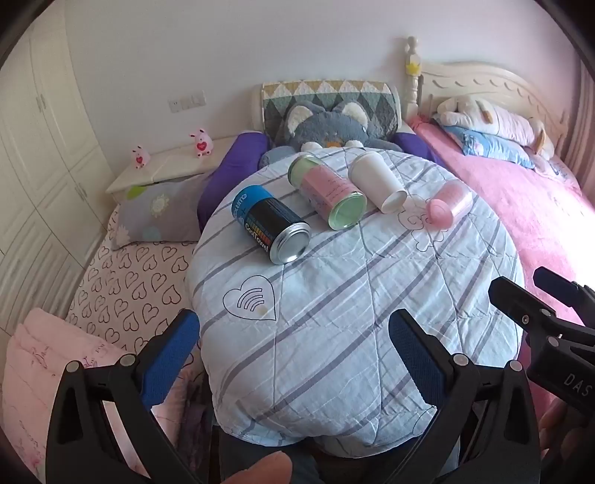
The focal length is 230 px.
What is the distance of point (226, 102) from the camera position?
3.710ft

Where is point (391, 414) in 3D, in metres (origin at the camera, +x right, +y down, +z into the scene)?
(0.098, 0.168, 0.167)

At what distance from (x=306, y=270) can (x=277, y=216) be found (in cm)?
7.8

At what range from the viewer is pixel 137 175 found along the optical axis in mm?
1189

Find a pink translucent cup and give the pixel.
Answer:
(448, 204)

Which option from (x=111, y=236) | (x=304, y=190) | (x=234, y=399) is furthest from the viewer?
(x=111, y=236)

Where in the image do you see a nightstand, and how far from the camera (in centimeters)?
[167, 164], 120.2 centimeters

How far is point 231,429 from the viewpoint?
0.852 ft

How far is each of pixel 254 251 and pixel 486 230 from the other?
1.318 ft

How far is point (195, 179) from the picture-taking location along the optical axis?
1.010m

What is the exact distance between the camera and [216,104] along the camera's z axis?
1.138 metres

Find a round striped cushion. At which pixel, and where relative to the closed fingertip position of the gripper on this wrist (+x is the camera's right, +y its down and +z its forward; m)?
[335,298], offset (0.051, 0.028, 0.132)

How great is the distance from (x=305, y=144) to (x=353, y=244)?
2.444 feet

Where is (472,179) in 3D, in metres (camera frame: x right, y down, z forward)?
(0.702, -0.257, 0.660)

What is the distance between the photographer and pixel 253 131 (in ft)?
3.411

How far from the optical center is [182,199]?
3.144 feet

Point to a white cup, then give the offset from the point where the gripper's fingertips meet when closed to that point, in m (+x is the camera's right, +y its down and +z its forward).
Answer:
(378, 182), offset (0.136, -0.133, 0.206)

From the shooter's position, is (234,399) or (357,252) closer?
(234,399)

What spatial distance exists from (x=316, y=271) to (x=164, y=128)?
1.542m

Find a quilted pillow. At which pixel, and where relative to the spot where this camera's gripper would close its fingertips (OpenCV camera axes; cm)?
(327, 93), offset (17.3, -77.4, 80.3)

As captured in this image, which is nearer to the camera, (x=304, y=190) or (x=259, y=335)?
(x=259, y=335)

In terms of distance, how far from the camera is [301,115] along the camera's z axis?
91.8 centimetres

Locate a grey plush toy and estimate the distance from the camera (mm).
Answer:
[331, 127], 890 mm
